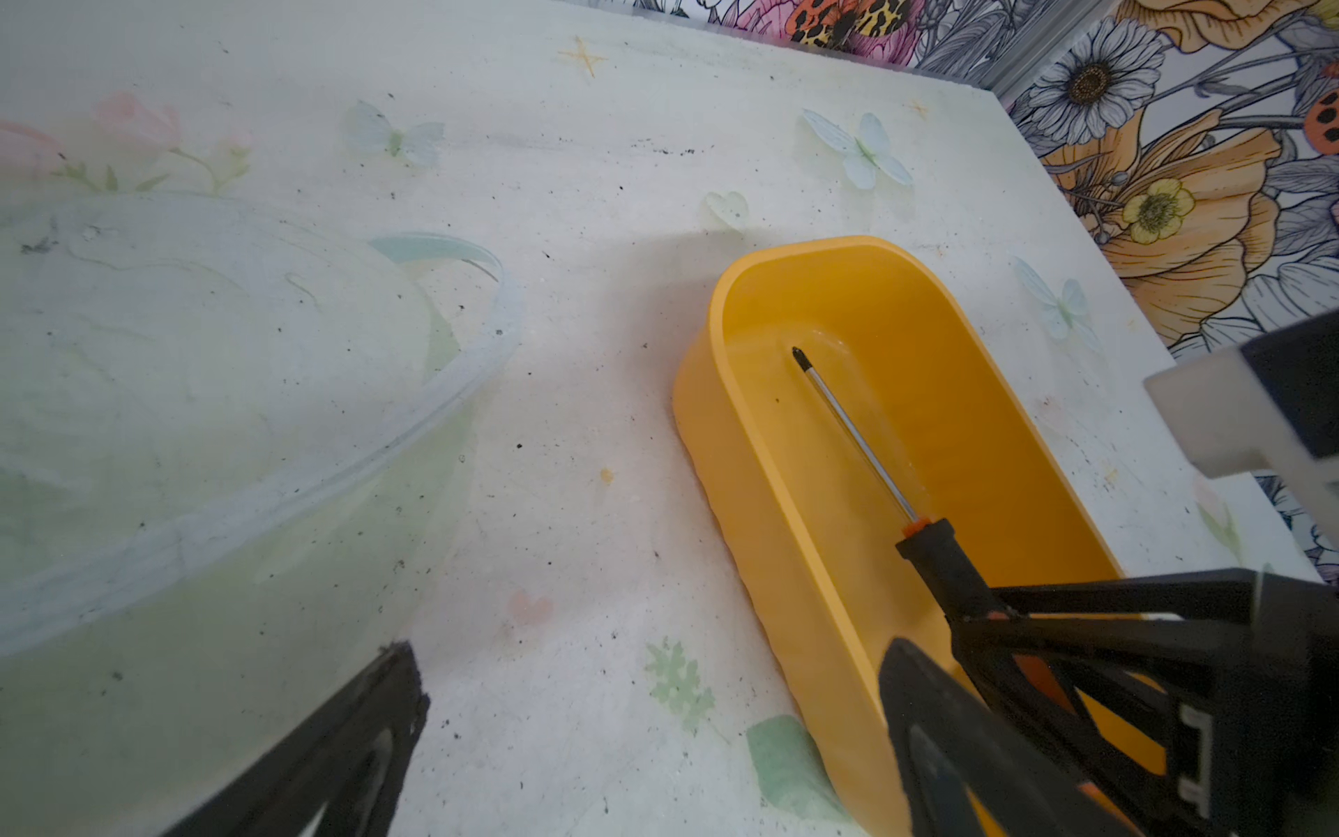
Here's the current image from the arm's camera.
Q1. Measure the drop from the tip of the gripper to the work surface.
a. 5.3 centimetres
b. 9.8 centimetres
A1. b

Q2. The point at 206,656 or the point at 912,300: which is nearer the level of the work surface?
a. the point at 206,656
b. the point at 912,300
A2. a

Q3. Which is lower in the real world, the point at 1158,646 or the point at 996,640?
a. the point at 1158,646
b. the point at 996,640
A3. b

